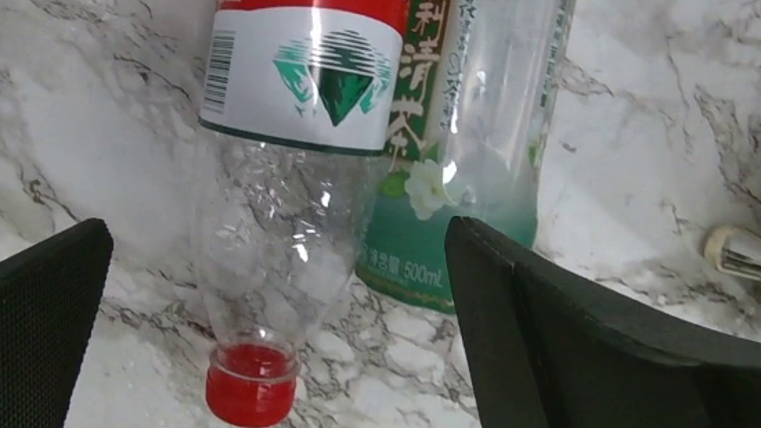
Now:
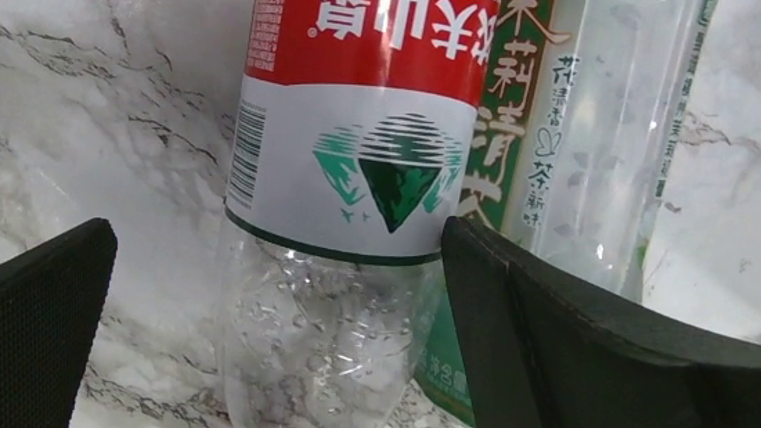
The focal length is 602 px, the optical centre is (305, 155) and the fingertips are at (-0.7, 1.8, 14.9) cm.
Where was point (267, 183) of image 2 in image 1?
[236, 90]
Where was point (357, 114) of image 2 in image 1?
[307, 29]
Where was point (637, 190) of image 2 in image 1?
[525, 100]
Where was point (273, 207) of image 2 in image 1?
[240, 107]
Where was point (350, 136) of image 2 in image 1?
[302, 47]
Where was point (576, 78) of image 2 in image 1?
[476, 12]
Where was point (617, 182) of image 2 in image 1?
[511, 94]
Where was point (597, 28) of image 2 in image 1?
out of view
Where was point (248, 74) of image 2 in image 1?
[219, 8]
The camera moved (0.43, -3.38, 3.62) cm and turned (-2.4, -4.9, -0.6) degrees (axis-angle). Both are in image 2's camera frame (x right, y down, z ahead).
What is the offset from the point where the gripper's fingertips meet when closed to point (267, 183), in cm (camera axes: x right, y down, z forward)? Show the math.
In image 1: (236, 90)
Lens distortion: small
With the camera's turn undone = (236, 90) rotated by (2.4, 4.9, 0.6) degrees = (288, 64)
Parallax in y = 64 − 183 = -119 px
Pixels from centre = 64 − 155 = -91 px
Depth = (focal length × move down − pixels from centre × move ahead) / parallax = (602 × (-3.38) − (-91) × 3.62) / (-119) = (-2034.76 − (-329.42)) / (-119) = -1705.34 / (-119) = 14.3 cm
Right of the camera = (x − centre x) × depth / focal length = (267 − 305) × 14.3 / 602 = -0.9 cm
Down from the camera = (y − centre y) × depth / focal length = (183 − 155) × 14.3 / 602 = 0.7 cm
From the fingertips = (right, down, depth) − fingertips = (-0.9, 0.7, 14.3) − (-0.7, 1.8, 14.9) = (-0.2, -1.1, -0.6) cm
Is that point where the fingertips would close? maybe
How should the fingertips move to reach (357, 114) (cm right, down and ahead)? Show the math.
In image 1: (307, 29)
Lens distortion: small
With the camera's turn undone = (307, 29) rotated by (2.4, 4.9, 0.6) degrees = (360, 2)
Parallax in y = 2 − 114 = -112 px
Pixels from centre = 2 − 155 = -153 px
Depth = (focal length × move down − pixels from centre × move ahead) / parallax = (602 × (-3.38) − (-153) × 3.62) / (-112) = (-2034.76 − (-553.86)) / (-112) = -1480.9 / (-112) = 13.2 cm
Right of the camera = (x − centre x) × depth / focal length = (357 − 305) × 13.2 / 602 = 1.1 cm
Down from the camera = (y − centre y) × depth / focal length = (114 − 155) × 13.2 / 602 = -0.9 cm
From the fingertips = (right, down, depth) − fingertips = (1.1, -0.9, 13.2) − (-0.7, 1.8, 14.9) = (1.8, -2.7, -1.7) cm
Is that point where the fingertips would close? no
